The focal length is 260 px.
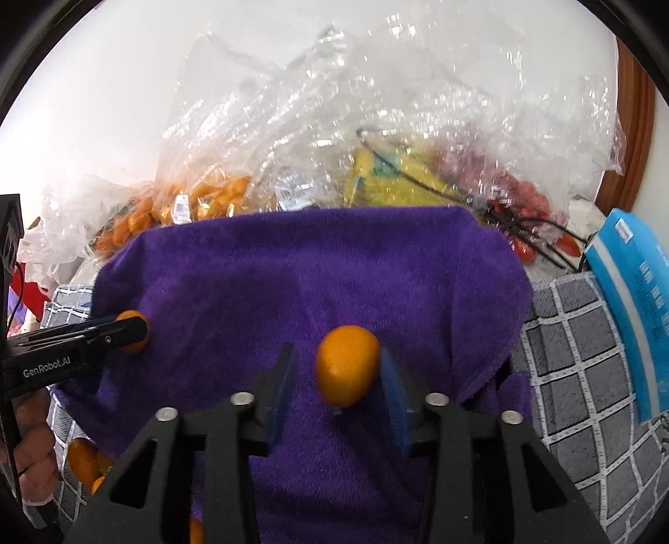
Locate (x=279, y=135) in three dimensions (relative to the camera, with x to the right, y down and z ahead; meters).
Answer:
(-0.060, -0.152, 0.227)

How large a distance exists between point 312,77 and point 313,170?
107mm

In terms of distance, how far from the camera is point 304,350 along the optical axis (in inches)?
5.96

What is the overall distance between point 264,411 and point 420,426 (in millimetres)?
48

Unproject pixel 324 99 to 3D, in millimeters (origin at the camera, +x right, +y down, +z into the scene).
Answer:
(-14, -171, 194)

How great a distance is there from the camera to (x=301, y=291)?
0.18 metres

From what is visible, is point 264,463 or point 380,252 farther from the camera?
point 380,252

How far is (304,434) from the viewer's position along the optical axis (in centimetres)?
11.8

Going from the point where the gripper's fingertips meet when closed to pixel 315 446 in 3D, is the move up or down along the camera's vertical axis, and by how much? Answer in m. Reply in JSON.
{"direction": "down", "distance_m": 0.046}

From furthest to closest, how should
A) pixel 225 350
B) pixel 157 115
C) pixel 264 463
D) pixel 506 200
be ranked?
pixel 157 115
pixel 506 200
pixel 225 350
pixel 264 463

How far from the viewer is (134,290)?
20.6 centimetres

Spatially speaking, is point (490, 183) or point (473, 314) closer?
point (473, 314)

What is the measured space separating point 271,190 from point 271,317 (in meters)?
0.13

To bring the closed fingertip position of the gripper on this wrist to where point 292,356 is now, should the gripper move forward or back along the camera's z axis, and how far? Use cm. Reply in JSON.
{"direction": "back", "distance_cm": 2.5}

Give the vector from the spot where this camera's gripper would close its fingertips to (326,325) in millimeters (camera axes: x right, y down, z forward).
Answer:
(-9, -11, 31)

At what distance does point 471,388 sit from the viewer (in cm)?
9.7

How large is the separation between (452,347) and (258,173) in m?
0.24

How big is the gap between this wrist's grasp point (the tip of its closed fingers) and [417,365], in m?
0.04

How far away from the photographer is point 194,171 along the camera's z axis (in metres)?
0.26

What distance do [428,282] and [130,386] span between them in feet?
0.79

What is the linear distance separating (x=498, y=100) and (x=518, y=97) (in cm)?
4.5

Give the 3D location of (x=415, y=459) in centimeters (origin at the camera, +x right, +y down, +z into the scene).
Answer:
(3.7, 8.4, 10.0)

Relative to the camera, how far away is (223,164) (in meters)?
0.25

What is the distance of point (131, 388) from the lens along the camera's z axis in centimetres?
14.0

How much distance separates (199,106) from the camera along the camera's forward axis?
20.5 cm

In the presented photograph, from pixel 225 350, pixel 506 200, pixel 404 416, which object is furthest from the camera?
pixel 506 200

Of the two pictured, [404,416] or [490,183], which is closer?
[404,416]
